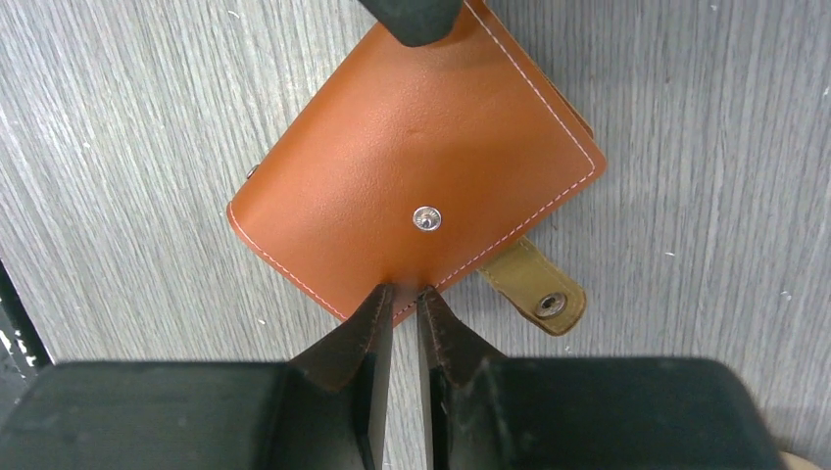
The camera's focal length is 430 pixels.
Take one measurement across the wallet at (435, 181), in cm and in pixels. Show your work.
Physical size ≈ 10.6 cm
Opposite edges: (322, 88), (584, 305)
Apparent size = √((584 − 322)² + (305 − 88)²) = 340 px
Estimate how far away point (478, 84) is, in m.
0.11
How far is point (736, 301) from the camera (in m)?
0.16
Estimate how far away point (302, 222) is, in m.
0.14
